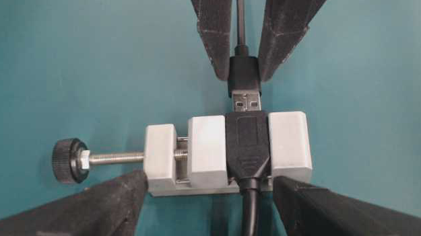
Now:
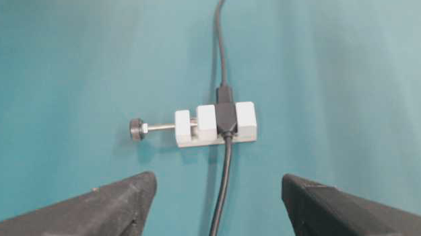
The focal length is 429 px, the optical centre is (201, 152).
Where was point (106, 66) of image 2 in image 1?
[39, 31]
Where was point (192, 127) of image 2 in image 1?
[178, 161]
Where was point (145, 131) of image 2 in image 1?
[86, 166]
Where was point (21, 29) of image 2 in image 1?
out of view
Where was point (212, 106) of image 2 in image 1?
[220, 119]
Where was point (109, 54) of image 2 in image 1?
[47, 9]
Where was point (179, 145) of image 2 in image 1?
[152, 193]
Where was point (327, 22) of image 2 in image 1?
out of view
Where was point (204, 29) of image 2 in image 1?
out of view
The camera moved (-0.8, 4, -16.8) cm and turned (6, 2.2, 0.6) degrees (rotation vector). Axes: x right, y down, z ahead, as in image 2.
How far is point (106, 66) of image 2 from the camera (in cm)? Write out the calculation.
Same point in image 1: (39, 31)
Lens distortion: small
With the camera's turn undone = (39, 31) rotated by (-6, -2.2, -0.6) degrees = (23, 79)
Parallax in x = 23 - 106 = -83 px
Pixels from centre = 23 - 201 = -178 px
Depth = (focal length * move right - pixels from centre * move ahead) / parallax = (429 * (-0.8) - (-178) * (-16.8)) / (-83) = (-343.2 - 2990.4) / (-83) = -3333.6 / (-83) = 40.2 cm
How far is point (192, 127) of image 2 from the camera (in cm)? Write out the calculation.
Same point in image 1: (178, 161)
Lens distortion: small
With the camera's turn undone = (178, 161) rotated by (-6, -2.2, -0.6) degrees = (162, 207)
Parallax in y = 207 - 127 = 80 px
Pixels from centre = 207 - 152 = 55 px
Depth = (focal length * move down - pixels from centre * move ahead) / parallax = (429 * 4 - 55 * (-16.8)) / 80 = (1716 - (-924)) / 80 = 2640 / 80 = 33.0 cm
